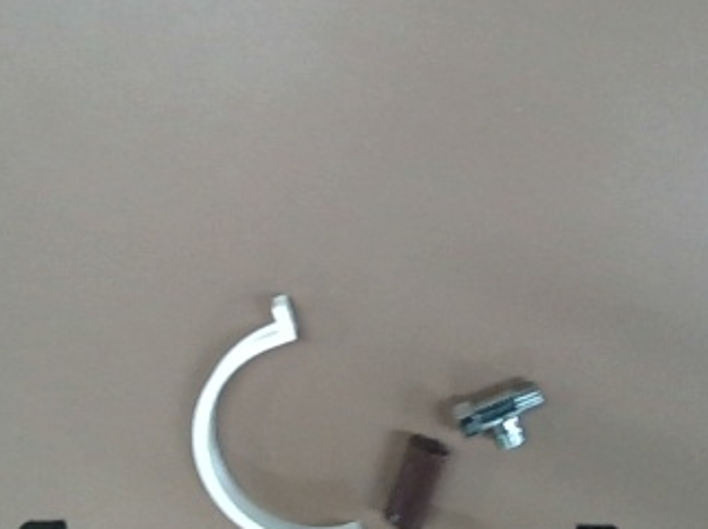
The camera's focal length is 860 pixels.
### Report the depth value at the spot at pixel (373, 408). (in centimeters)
Approximately 60.3cm

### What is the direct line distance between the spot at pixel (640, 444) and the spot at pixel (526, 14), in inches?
Approximately 12.2in

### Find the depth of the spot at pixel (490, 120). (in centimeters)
Approximately 56.4cm

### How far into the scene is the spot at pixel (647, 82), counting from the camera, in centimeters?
Approximately 55.6cm

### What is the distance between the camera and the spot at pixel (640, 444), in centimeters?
Approximately 60.3cm

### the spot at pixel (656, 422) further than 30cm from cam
Yes

